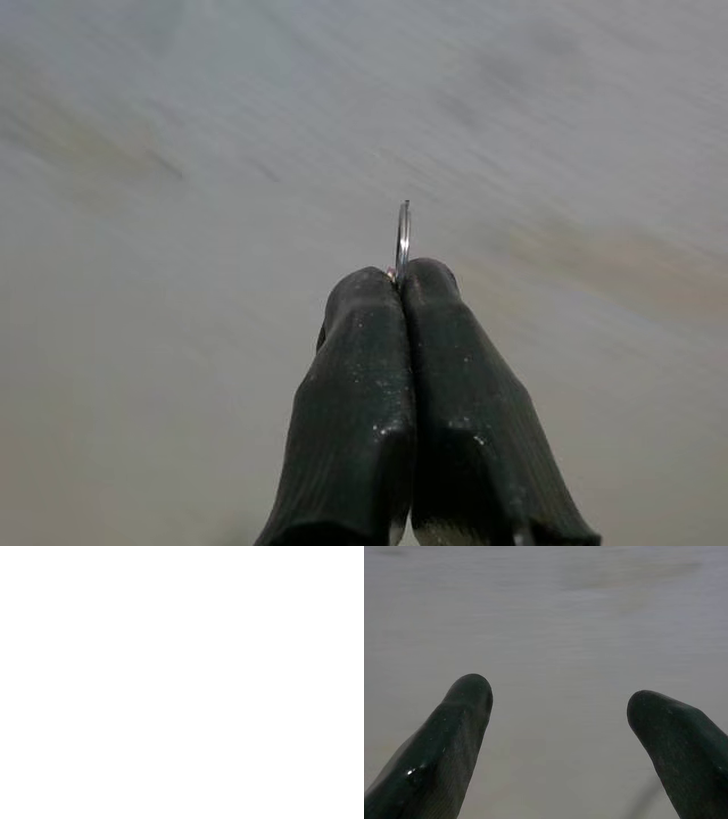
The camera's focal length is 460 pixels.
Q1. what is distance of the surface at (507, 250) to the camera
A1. 19.5 cm

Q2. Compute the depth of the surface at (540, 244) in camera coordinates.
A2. 19.1 cm

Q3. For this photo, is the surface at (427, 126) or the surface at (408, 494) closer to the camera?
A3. the surface at (408, 494)

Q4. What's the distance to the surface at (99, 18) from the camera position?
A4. 19.1 cm

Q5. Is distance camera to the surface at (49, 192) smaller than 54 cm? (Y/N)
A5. Y

